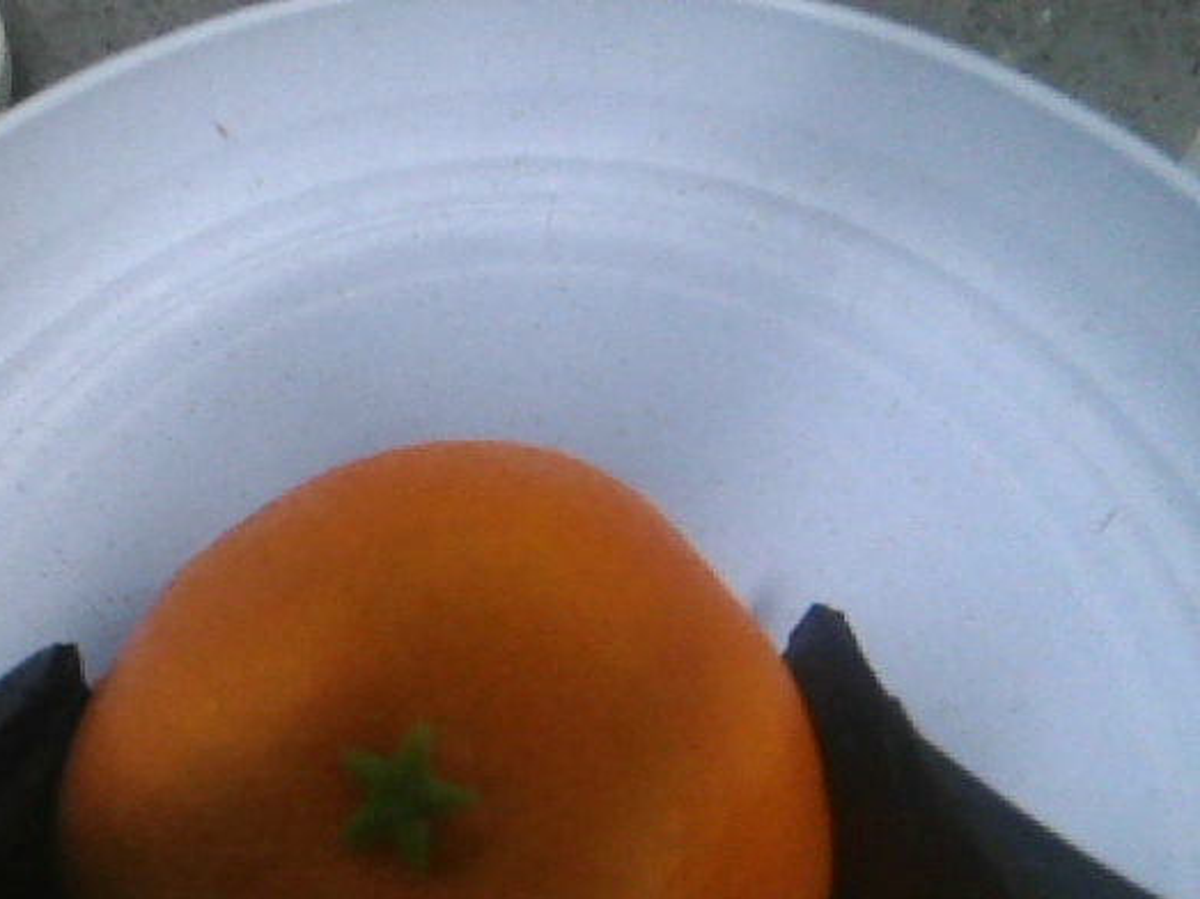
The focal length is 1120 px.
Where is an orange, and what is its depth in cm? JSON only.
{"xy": [478, 629], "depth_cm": 8.8}
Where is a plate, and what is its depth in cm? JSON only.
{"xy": [783, 262], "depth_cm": 16.1}
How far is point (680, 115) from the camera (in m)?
0.157
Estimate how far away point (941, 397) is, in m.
0.158
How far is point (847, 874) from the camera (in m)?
0.097
